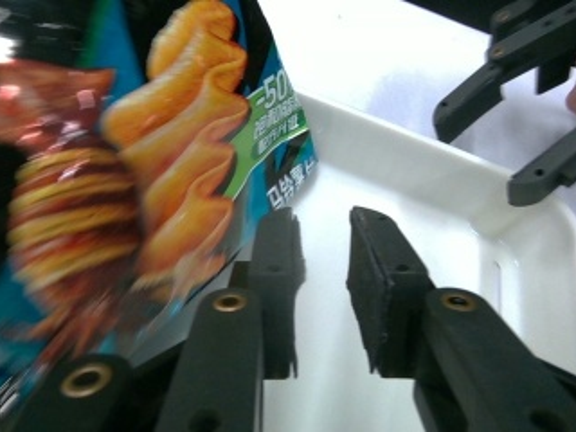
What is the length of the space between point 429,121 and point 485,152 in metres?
0.040

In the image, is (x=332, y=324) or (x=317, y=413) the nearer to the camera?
(x=317, y=413)

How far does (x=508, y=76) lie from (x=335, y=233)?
11.9cm

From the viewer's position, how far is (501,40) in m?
0.202

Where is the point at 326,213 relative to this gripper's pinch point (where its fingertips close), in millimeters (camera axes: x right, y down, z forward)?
(10, -9, 79)

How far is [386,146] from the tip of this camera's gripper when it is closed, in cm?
9.7

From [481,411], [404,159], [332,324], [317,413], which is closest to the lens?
[481,411]

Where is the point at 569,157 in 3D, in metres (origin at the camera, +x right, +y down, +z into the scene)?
(0.113, -0.024, 0.156)

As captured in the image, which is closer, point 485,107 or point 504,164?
point 485,107

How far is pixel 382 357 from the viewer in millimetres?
77

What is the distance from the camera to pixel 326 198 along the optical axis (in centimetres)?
19.9

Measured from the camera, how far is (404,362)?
0.253ft

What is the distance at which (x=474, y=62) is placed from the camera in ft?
1.048

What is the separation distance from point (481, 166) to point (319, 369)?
0.117 meters

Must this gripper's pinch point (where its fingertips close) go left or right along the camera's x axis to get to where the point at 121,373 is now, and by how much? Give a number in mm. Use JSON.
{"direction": "left", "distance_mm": 33}

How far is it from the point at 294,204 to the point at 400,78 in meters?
0.153

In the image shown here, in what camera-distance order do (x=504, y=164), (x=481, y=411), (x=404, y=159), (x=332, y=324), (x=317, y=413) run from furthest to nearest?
(x=504, y=164)
(x=404, y=159)
(x=332, y=324)
(x=317, y=413)
(x=481, y=411)

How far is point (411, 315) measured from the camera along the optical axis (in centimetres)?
7.4

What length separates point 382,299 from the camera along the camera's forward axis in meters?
0.073

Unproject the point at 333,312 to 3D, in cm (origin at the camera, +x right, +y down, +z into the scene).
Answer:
(1.9, 4.0, 16.3)

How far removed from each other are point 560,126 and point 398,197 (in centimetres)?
17.4

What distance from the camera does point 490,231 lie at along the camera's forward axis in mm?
197

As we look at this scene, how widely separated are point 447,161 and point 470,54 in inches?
7.61

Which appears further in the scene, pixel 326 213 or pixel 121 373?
pixel 326 213

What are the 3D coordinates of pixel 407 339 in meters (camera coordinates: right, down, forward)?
(0.023, 0.024, 0.076)

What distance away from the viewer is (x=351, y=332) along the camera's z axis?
0.159m

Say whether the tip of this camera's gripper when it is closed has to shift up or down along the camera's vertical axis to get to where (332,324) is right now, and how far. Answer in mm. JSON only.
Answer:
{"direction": "down", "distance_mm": 37}
